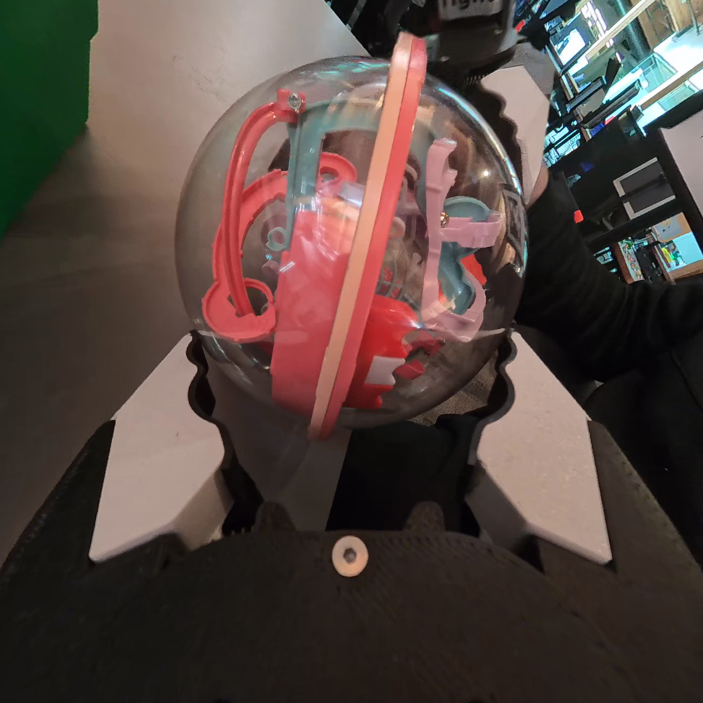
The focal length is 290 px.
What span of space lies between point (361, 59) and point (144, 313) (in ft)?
0.51

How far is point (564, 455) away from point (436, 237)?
0.07 meters

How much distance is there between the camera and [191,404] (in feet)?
0.28

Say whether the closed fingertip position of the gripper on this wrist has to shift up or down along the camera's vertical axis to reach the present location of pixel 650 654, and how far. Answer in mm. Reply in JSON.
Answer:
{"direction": "down", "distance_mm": 59}

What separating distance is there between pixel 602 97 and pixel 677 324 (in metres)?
4.54

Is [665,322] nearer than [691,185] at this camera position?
Yes

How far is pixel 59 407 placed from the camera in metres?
0.13

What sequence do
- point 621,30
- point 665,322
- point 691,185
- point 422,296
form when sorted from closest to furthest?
1. point 422,296
2. point 665,322
3. point 691,185
4. point 621,30

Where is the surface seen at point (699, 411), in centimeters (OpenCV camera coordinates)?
(26.6, 4.6, 22.6)

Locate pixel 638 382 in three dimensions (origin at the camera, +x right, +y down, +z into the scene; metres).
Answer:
(0.270, 0.029, 0.277)

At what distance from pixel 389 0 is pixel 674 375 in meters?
2.01

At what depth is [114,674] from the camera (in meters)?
0.04

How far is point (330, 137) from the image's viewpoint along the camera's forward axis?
80 mm

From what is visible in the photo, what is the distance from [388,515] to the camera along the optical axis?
249mm

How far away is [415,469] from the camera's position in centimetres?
29.8

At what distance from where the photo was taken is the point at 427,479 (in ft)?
0.98

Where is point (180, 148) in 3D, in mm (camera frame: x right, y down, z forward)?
(-122, -145, 210)

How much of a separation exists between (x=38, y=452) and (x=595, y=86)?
4.45m

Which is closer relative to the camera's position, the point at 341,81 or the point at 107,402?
the point at 341,81

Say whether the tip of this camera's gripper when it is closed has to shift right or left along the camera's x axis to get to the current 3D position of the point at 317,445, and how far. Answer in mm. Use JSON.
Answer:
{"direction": "left", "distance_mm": 23}

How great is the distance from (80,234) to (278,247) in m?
0.15

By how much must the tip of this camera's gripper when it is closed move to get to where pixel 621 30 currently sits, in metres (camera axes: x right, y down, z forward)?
(3.651, -4.324, 3.836)

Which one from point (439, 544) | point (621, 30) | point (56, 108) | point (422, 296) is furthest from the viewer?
point (621, 30)

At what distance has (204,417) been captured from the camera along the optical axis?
0.08 m

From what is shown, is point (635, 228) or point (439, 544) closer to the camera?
point (439, 544)

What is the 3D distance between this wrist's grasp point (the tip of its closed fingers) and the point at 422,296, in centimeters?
7.0

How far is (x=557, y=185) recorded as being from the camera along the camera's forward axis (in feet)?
0.91
